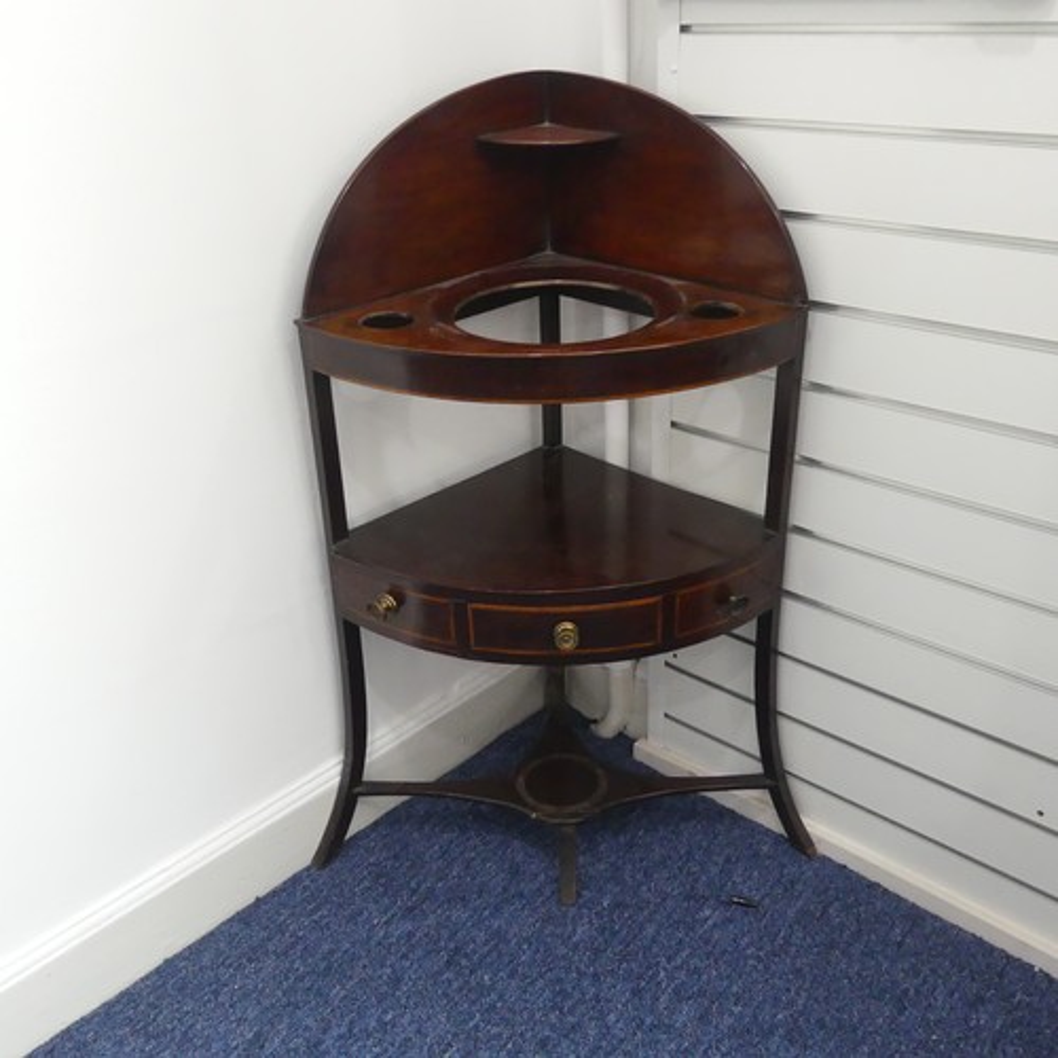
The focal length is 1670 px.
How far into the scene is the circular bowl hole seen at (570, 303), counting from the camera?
2.35 meters
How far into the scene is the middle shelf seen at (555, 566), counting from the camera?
2.05 meters
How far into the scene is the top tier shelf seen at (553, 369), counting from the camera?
1.81 meters
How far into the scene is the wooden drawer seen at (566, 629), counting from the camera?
2.00 meters
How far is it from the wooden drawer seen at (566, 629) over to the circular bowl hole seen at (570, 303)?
0.56 meters
